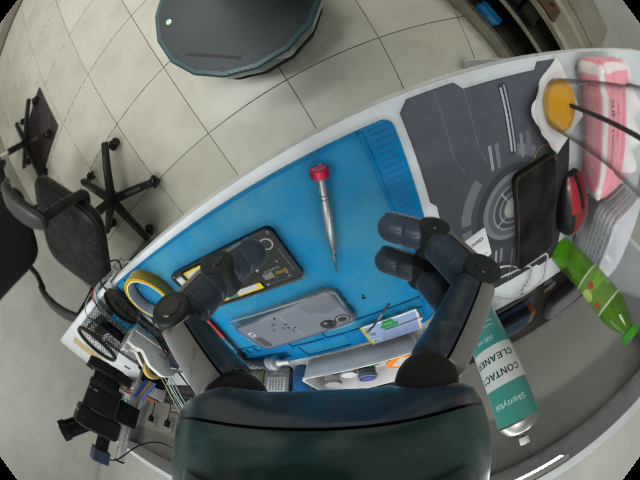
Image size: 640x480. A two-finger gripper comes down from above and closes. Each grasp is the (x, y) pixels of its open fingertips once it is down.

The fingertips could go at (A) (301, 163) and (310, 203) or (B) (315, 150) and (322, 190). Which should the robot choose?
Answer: B

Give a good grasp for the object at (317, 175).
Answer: [[316, 152], [321, 188]]

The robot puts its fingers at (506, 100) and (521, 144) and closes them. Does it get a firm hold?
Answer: No

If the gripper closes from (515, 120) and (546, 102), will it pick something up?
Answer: No

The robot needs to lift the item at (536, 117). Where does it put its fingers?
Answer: [[525, 87], [537, 131]]

